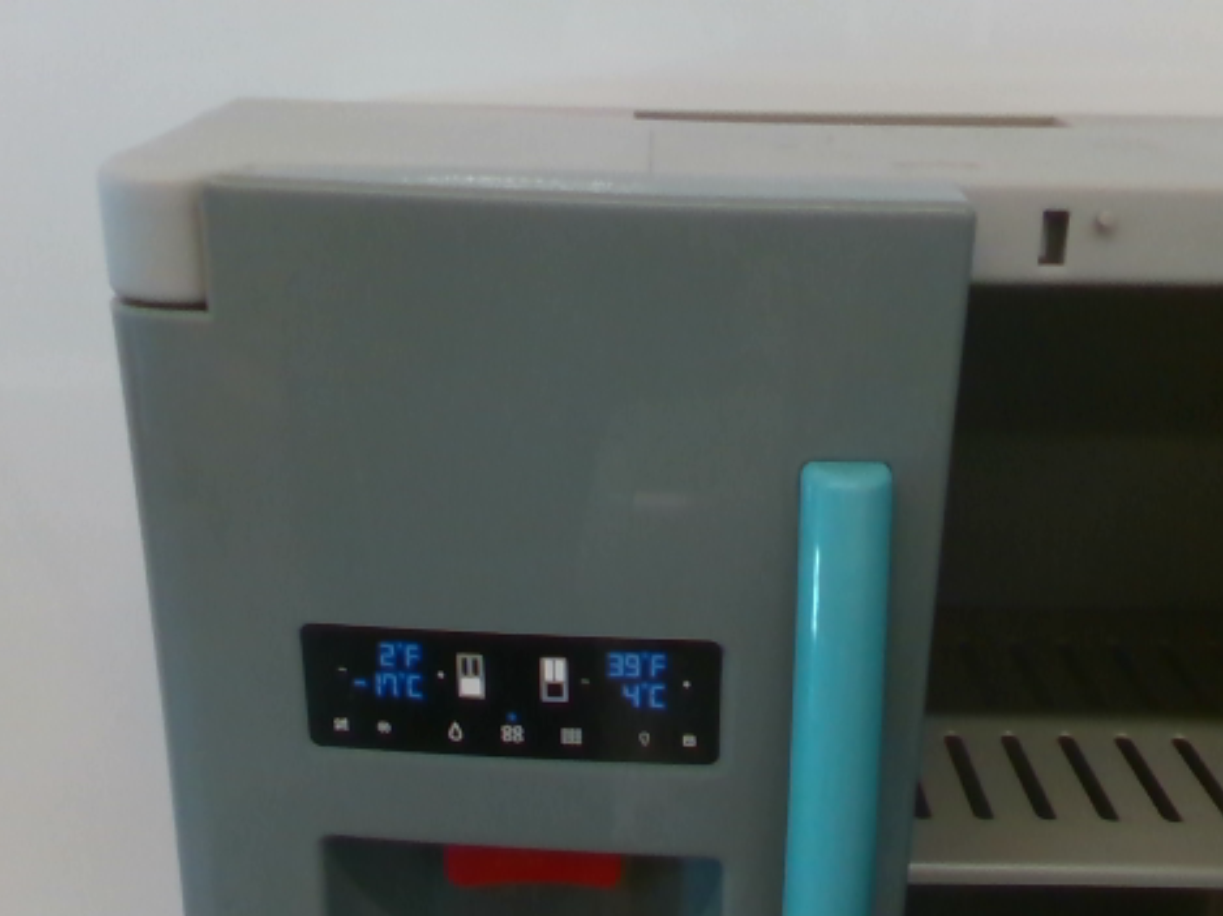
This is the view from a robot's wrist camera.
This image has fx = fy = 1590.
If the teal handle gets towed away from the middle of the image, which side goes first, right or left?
Right
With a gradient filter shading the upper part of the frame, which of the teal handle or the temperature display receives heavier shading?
The temperature display
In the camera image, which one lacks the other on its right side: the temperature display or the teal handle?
The teal handle
